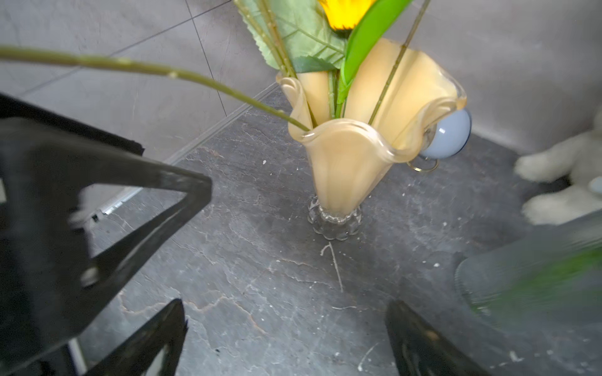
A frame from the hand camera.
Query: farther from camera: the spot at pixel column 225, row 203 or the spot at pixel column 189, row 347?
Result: the spot at pixel column 225, row 203
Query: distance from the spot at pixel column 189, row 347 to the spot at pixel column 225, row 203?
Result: 20.5 cm
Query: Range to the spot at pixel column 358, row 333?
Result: 27.2 cm
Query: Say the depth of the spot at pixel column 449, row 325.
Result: 27.0 cm
